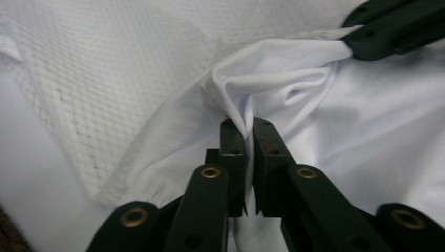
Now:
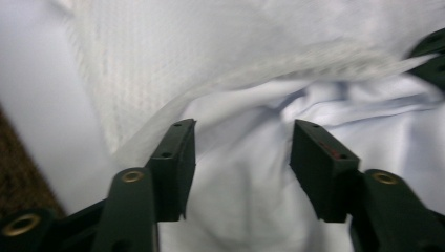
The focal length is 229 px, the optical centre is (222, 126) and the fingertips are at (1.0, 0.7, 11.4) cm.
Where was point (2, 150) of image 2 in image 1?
out of view
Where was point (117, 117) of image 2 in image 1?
[90, 156]
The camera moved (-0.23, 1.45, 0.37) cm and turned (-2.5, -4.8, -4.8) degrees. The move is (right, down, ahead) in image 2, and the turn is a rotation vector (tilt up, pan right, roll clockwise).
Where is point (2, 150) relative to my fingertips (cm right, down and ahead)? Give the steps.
Match in image 1: out of view, so can't triangulate
Estimated depth: about 16.5 cm
Right of the camera: about -16.0 cm
Down from the camera: about 1.8 cm
Offset = (right, down, depth) - fingertips = (-16.0, 1.8, 16.5) - (1.0, 0.7, 11.4) = (-17.0, 1.1, 5.1) cm
Is that point where the fingertips would close? no
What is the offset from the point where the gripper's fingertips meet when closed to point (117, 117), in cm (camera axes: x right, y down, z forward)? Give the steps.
Match in image 1: (90, 156)
Lens distortion: small, but there's too little parallax to triangulate reliably
Estimated depth: about 18.9 cm
Right of the camera = (x - centre x) * depth / focal length = (117 - 222) * 18.9 / 229 = -8.7 cm
Down from the camera = (y - centre y) * depth / focal length = (117 - 126) * 18.9 / 229 = -0.7 cm
Offset = (right, down, depth) - fingertips = (-8.7, -0.7, 18.9) - (1.0, 0.7, 11.4) = (-9.7, -1.4, 7.5) cm
Is that point where the fingertips would close? no
